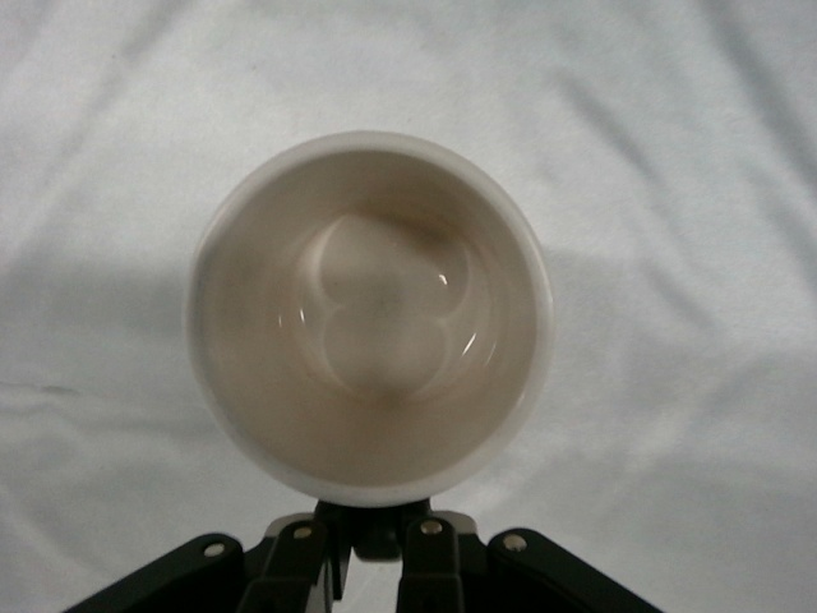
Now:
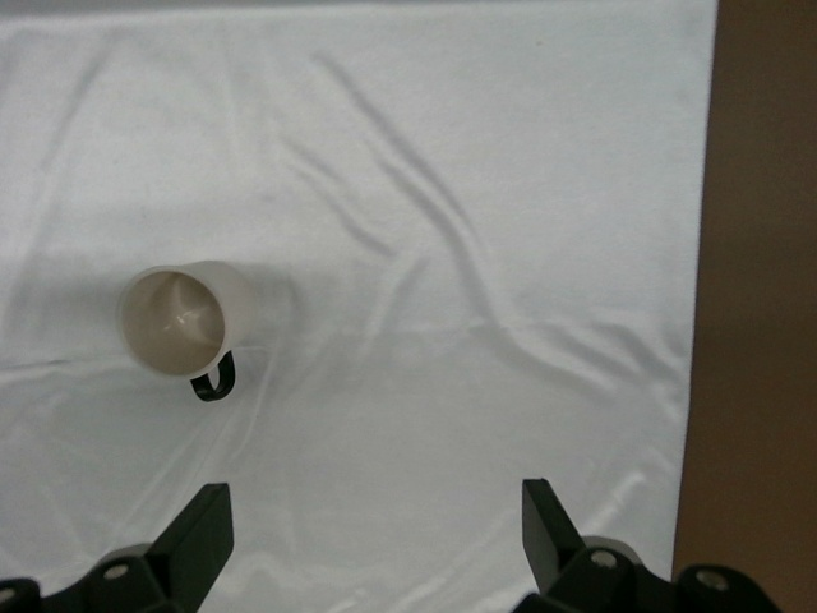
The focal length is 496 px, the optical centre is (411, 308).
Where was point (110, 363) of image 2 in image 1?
[147, 413]
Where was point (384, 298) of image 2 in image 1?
[678, 409]
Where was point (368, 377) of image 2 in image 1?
[606, 546]
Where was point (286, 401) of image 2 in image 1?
hidden
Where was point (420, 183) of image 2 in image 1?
[807, 211]
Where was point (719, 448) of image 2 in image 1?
out of view
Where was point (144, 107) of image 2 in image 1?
out of view
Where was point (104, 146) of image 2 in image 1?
[240, 35]
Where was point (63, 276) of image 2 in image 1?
[108, 245]
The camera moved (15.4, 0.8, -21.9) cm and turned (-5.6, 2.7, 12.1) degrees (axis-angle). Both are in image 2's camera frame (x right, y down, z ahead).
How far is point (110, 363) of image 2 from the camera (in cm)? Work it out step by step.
Match in image 1: (147, 413)
Lens distortion: small
Corrected for the turn = (147, 413) rotated by (5.6, -2.7, -12.1) degrees = (146, 421)
Parallax in y = 421 - 363 = 58 px
Pixels from centre = 421 - 308 = 113 px
Depth = (focal length · move down - pixels from centre · move ahead) / parallax = (496 · 0.8 - 113 · (-21.9)) / 58 = (396.8 - (-2474.7)) / 58 = 2871.5 / 58 = 49.5 cm
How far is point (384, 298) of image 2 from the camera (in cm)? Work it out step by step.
Match in image 1: (678, 409)
Lens distortion: small
Corrected for the turn = (678, 409) rotated by (5.6, -2.7, -12.1) degrees = (656, 304)
Parallax in x = 656 - 384 = 272 px
Pixels from centre = 656 - 411 = 245 px
Depth = (focal length · move right - pixels from centre · move ahead) / parallax = (496 · 15.4 - 245 · (-21.9)) / 272 = (7638.4 - (-5365.5)) / 272 = 13003.9 / 272 = 47.8 cm
